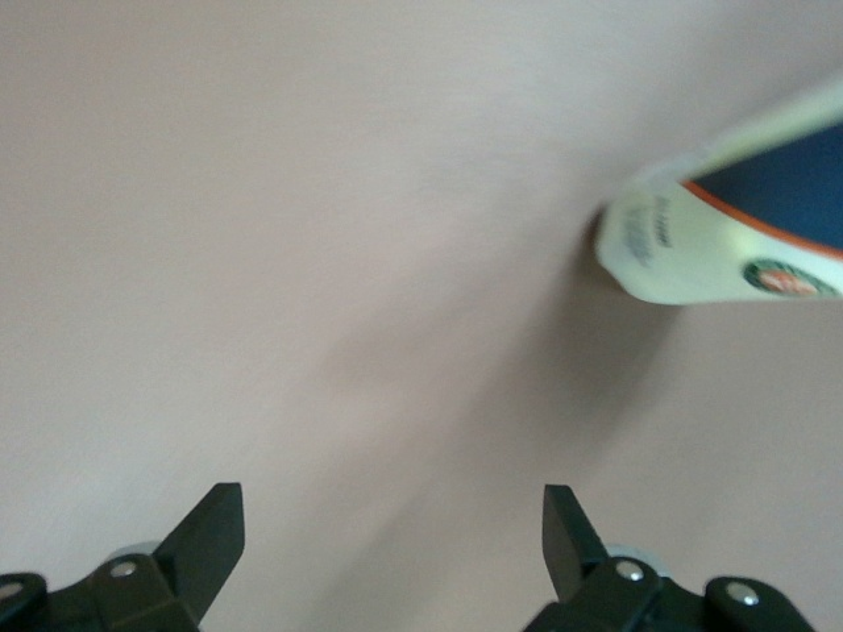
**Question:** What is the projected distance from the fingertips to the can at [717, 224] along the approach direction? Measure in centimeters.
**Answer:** approx. 4.5 centimeters

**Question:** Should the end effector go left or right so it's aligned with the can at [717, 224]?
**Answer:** right

